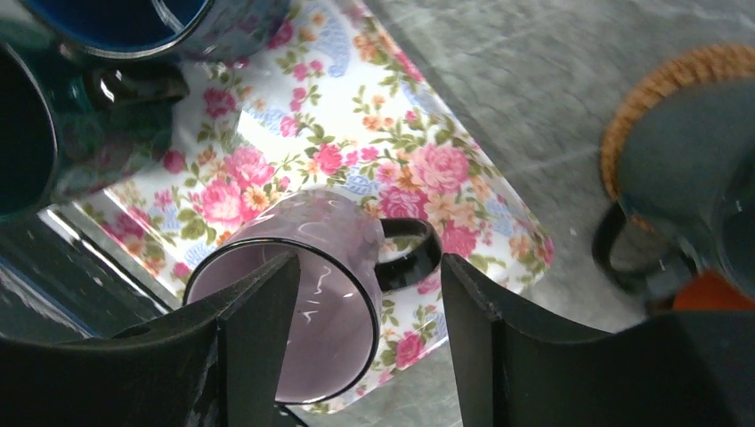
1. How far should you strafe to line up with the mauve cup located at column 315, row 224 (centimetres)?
left by 2.6
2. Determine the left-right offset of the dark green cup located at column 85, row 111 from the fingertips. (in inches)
left by 4.8
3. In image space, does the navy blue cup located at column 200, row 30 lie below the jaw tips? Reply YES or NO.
NO
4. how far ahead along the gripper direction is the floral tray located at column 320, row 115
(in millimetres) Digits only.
108
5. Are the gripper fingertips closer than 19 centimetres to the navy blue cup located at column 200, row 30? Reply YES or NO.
YES
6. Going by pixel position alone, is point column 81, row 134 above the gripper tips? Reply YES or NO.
YES
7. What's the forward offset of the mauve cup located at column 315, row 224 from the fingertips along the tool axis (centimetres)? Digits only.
2.6
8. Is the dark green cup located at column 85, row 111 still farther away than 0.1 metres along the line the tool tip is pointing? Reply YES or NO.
NO
